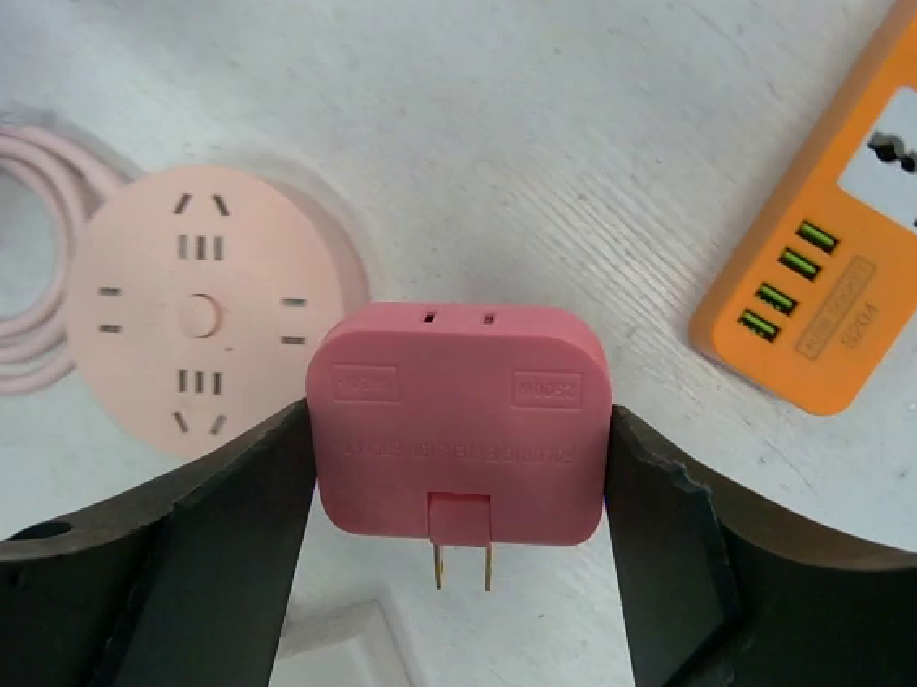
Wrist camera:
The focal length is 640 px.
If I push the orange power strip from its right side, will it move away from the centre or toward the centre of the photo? toward the centre
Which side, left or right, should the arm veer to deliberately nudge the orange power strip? right
